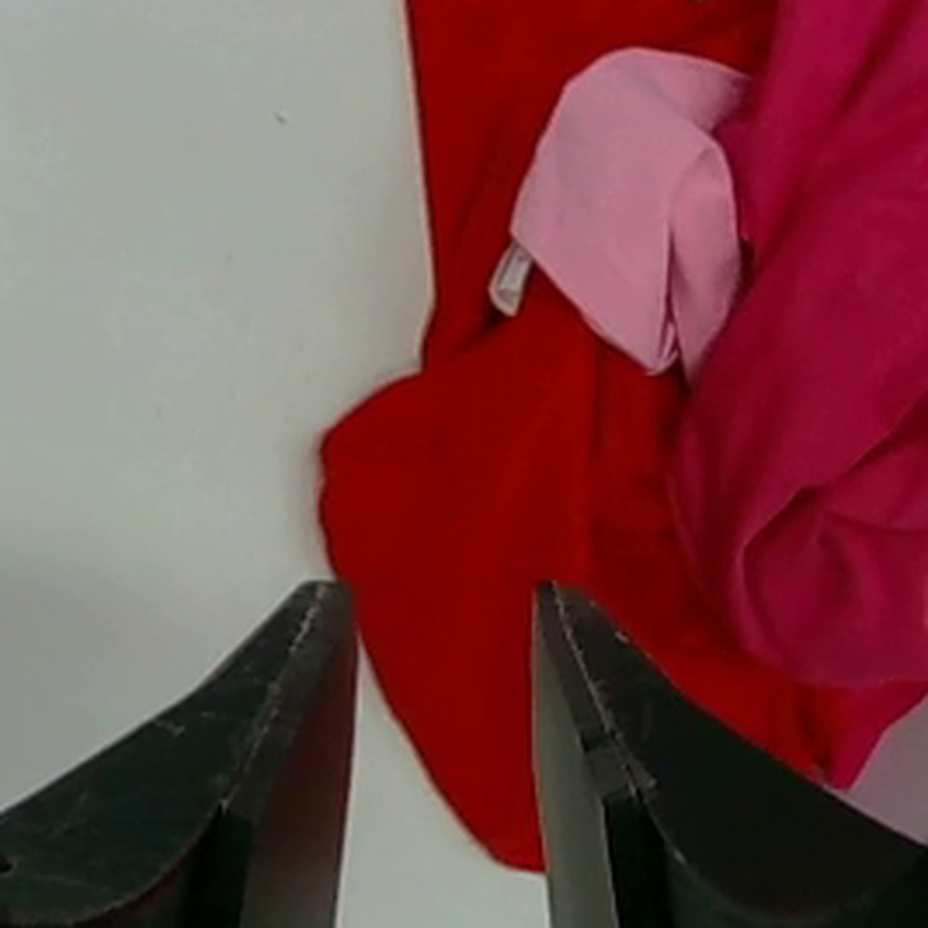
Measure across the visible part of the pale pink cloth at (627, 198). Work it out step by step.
Real size ~ 7.4 cm
Edges: (532, 167), (737, 235)
Apparent size = sqrt((737 - 532)**2 + (235 - 167)**2) = 216 px
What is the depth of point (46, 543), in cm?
40.8
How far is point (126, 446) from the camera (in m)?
0.421
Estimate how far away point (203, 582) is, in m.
0.436
